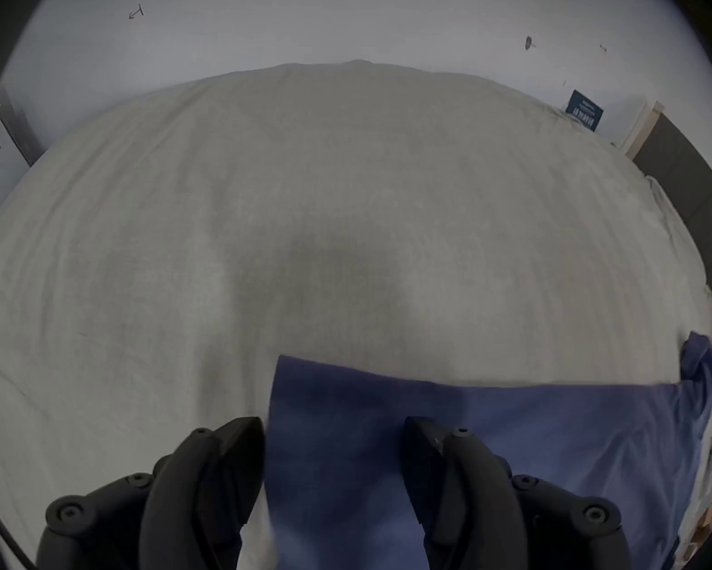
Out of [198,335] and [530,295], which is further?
[530,295]

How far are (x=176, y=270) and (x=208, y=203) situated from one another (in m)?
0.059

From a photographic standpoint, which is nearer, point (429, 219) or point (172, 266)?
point (172, 266)

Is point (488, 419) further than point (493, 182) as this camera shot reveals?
No

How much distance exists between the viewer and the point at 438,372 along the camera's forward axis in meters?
0.119

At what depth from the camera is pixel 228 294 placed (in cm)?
12.7

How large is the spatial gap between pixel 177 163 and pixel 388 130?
0.680ft

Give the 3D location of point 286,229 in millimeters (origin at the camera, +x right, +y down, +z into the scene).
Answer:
(-43, -35, 152)

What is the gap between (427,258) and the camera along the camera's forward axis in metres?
0.152

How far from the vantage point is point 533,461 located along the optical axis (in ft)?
0.316

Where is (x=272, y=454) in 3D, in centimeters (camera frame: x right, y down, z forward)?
(-3.8, 7.9, 9.7)

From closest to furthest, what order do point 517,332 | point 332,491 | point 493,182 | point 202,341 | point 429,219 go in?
point 332,491 < point 202,341 < point 517,332 < point 429,219 < point 493,182

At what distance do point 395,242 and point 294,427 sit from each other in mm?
117

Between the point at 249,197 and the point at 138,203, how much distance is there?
10.9cm

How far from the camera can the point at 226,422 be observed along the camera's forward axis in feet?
0.315

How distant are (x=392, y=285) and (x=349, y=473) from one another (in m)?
0.100

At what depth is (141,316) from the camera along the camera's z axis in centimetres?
11.4

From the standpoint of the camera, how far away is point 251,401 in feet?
0.337

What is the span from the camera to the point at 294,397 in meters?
0.105

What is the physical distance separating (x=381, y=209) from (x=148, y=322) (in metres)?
0.162

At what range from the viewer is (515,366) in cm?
12.4

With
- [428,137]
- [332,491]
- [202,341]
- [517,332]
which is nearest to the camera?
[332,491]

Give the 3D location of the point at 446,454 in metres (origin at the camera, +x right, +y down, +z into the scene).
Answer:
(0.033, 0.058, 0.074)
